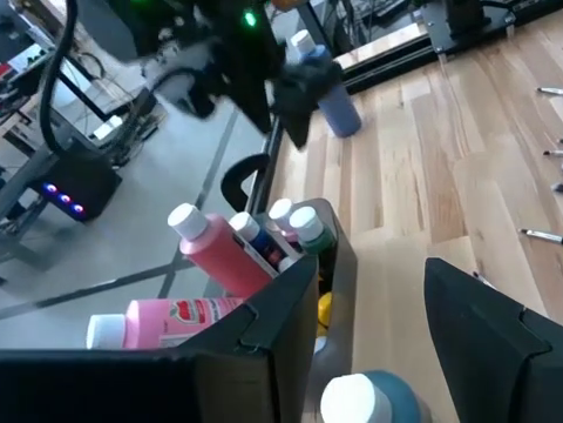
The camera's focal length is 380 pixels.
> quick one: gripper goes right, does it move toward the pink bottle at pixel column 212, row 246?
No.
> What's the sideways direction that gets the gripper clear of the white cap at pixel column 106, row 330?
Right.
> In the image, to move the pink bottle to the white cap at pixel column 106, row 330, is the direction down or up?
Down.
